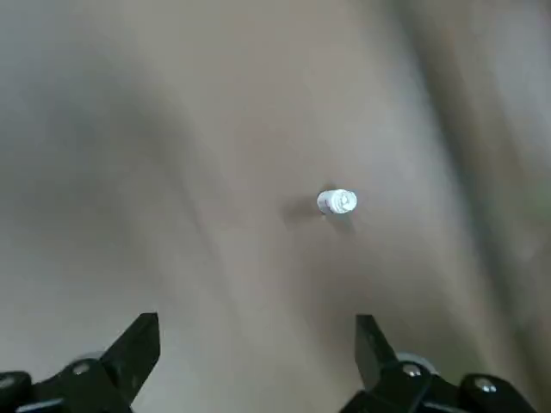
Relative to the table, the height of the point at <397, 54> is 0.0 centimeters.
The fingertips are 27.4 centimeters off the table.
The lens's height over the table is 41.9 centimeters.
